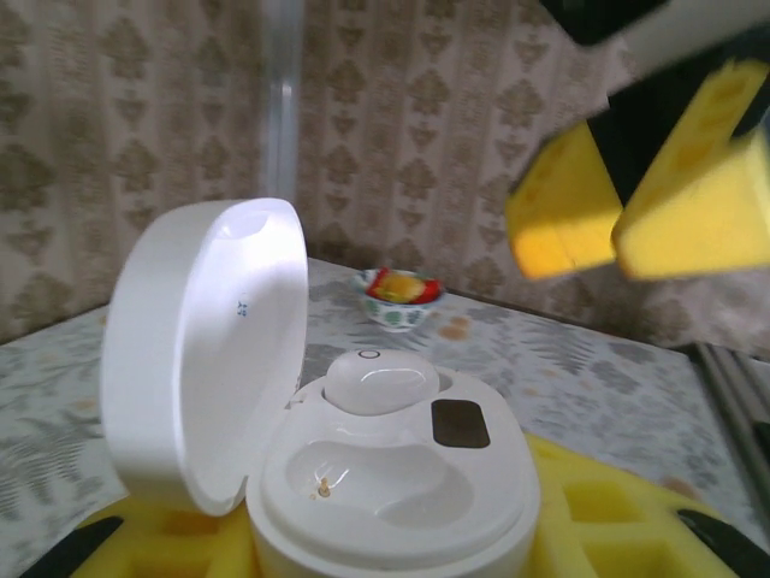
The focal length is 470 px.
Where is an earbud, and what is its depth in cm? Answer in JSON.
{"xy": [369, 382], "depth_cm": 8.5}
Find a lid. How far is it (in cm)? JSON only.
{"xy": [183, 282], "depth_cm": 4.6}
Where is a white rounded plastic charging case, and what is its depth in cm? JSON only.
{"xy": [356, 496], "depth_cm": 5.9}
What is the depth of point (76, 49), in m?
0.49
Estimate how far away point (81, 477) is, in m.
0.34
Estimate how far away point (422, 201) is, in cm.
78.2
